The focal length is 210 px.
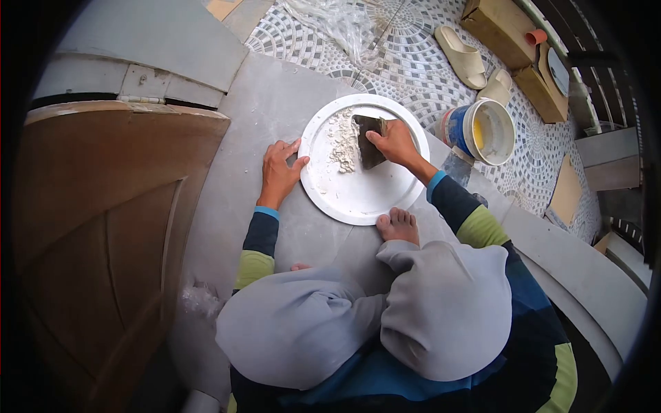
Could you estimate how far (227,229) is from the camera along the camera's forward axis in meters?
0.515

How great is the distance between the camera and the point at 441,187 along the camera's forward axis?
32.5 cm

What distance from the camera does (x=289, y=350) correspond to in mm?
163

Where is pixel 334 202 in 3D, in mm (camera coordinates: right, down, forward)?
(-1, -32, 489)

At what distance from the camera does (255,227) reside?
1.260 feet

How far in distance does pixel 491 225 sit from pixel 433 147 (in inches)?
10.23

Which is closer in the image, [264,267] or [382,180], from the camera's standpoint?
[264,267]

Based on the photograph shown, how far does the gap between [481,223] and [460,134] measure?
0.953ft

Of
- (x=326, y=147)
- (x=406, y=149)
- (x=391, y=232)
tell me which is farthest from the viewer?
(x=391, y=232)

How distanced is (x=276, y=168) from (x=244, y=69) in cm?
26.5

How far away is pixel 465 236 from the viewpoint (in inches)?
11.98

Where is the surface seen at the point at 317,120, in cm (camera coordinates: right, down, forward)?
(-3.6, -20.1, 41.1)

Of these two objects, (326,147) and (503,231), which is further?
(326,147)

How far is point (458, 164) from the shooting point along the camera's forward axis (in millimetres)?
467

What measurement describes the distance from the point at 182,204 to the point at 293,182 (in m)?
0.277

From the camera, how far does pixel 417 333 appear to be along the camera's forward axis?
0.448 feet

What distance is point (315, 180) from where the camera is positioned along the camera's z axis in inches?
18.36

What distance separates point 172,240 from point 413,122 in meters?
0.653

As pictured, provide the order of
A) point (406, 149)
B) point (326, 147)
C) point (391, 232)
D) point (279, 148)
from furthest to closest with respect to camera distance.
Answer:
point (391, 232) > point (326, 147) > point (279, 148) > point (406, 149)

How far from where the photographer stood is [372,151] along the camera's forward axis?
42.0 cm

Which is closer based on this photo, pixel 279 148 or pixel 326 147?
pixel 279 148

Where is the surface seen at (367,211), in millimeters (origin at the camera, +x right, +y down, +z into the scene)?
(79, -12, 500)

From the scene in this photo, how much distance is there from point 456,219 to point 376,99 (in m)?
0.291
